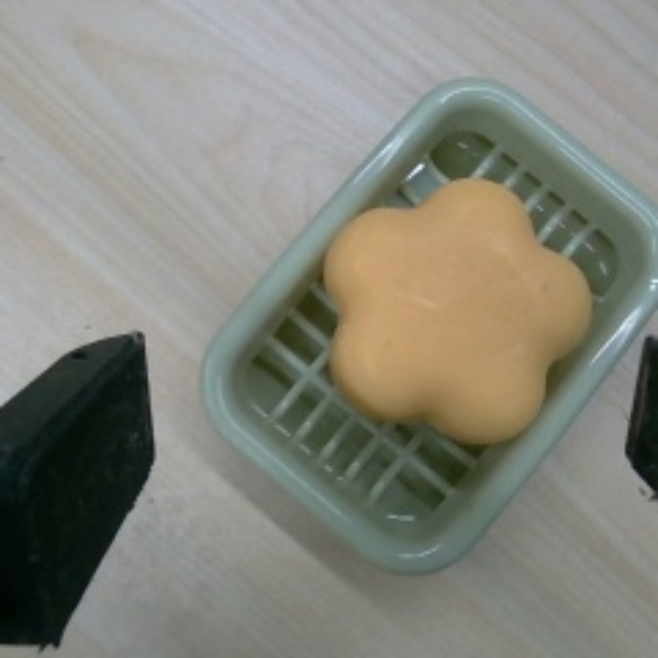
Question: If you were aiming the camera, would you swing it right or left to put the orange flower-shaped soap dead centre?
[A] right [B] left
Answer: [A] right

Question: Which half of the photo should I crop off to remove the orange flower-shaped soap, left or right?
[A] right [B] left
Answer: [A] right

